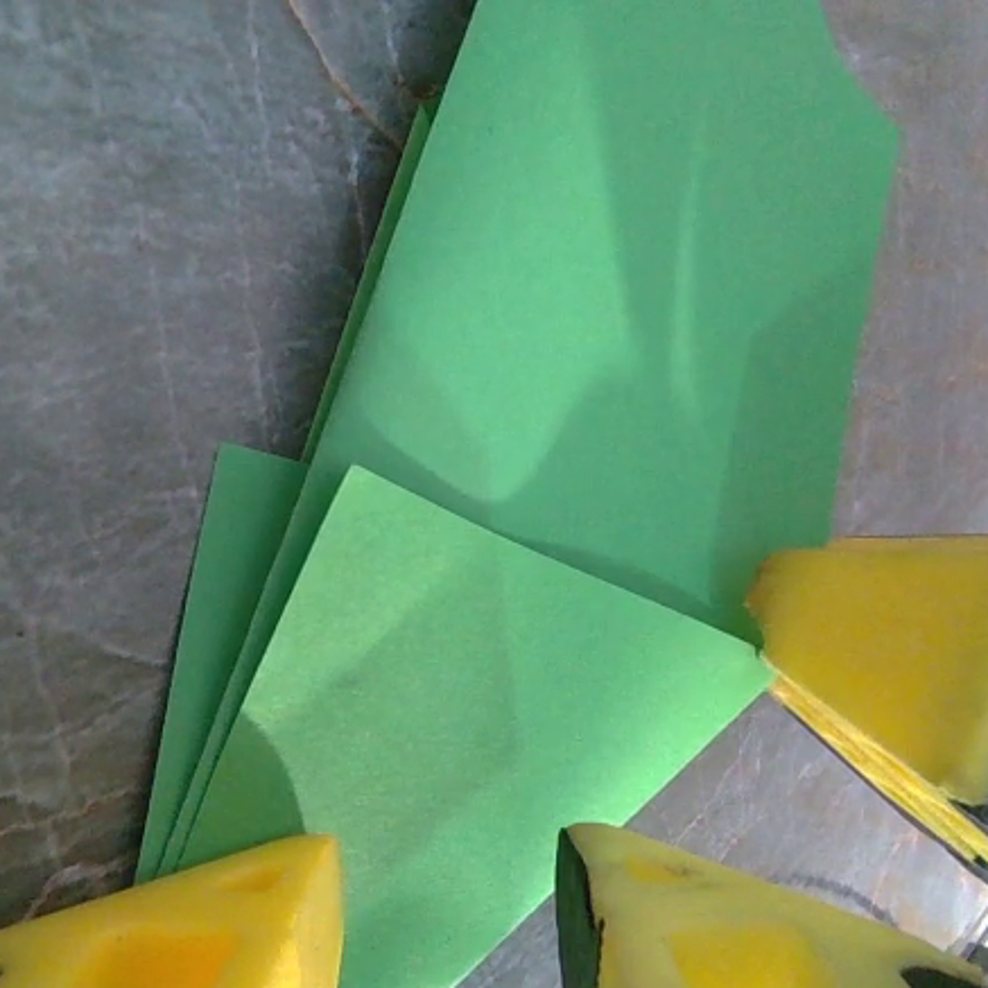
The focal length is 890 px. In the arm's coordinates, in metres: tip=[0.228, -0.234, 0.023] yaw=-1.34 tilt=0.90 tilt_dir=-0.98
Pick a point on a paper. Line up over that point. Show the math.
Paper: pixel (622, 342)
Going straight down, the gripper lands at: (384, 849)
Error right in the picture ≈ 0.042 m
Error up in the picture ≈ 0.056 m
Picture right, in the arm's axes = (cos(yaw), sin(yaw)) = (cos(-1.34), sin(-1.34)) = (0.229, -0.973)
Picture up, in the arm's axes = (-sin(yaw), cos(yaw)) = (0.973, 0.229)
Move = error right * picture right + error up * picture up = 0.042 * (0.229, -0.973) + 0.056 * (0.973, 0.229) = (0.064, -0.028) m
New position = tip + move = (0.228, -0.234) + (0.064, -0.028) = (0.292, -0.262) m
Length of the move = sqrt(0.064^2 + (-0.028)^2) = 0.070 m
Lined up to begin with (within 0.02 m)? 0.070 >= 0.02, so no
